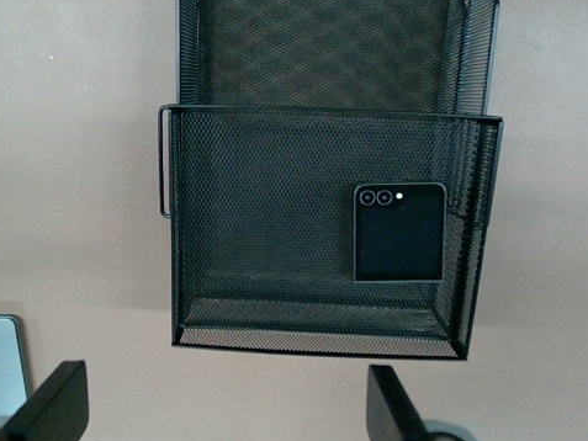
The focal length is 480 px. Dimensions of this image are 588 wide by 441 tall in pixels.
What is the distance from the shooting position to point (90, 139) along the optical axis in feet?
1.648

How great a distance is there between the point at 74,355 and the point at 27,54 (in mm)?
352

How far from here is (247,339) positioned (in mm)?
408

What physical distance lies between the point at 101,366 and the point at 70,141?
27.6cm

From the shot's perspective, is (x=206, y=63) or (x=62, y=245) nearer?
(x=206, y=63)

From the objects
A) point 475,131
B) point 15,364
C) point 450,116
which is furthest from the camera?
point 15,364

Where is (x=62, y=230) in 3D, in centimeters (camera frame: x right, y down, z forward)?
(-26.5, 1.2, 52.8)

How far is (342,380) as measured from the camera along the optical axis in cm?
58.8

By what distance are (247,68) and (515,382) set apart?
0.483 m

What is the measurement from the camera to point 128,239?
0.533 m

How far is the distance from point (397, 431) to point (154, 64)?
457 millimetres

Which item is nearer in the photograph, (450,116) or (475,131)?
(450,116)

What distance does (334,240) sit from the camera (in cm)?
51.7

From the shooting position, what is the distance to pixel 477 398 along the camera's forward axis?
23.55 inches

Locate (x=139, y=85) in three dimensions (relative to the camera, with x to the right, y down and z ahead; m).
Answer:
(-0.163, -0.143, 0.489)

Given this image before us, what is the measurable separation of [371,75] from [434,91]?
67 millimetres

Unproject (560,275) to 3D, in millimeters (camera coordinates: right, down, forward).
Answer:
(300, 61, 559)

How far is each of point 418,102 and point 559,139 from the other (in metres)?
0.156

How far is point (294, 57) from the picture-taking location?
1.597ft

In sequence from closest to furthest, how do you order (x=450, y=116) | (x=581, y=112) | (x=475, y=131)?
(x=450, y=116), (x=475, y=131), (x=581, y=112)

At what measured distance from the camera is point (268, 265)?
20.99 inches

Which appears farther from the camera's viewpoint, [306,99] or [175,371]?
[175,371]

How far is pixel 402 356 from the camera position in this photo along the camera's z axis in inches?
15.93
